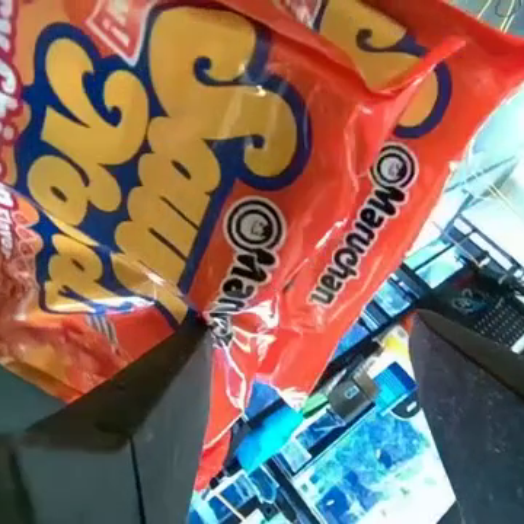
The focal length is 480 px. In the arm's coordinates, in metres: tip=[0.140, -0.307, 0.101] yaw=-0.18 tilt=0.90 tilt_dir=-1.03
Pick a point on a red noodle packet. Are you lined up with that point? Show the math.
Red noodle packet: at (213, 189)
Where the gripper would land, going straight down: (65, 90)
Gap right in the image ≈ -0.001 m
Gap up in the image ≈ 0.026 m (measured in the arm's xy plane; from this camera angle, the point appears below the landing spot)
Image right, in the arm's axes = (cos(yaw), sin(yaw)) = (cos(-0.18), sin(-0.18)) = (0.984, -0.179)
Image up, in the arm's axes = (-sin(yaw), cos(yaw)) = (0.179, 0.984)
Move = gap right × image right + gap up × image up = -0.001 × (0.984, -0.179) + 0.026 × (0.179, 0.984) = (0.004, 0.026) m
Target = tip + move = (0.140, -0.307) + (0.004, 0.026) = (0.144, -0.281) m
Length of the move = √(0.004² + 0.026²) = 0.026 m
Lined up (within 0.02 m)? 0.026 ≥ 0.02, so no
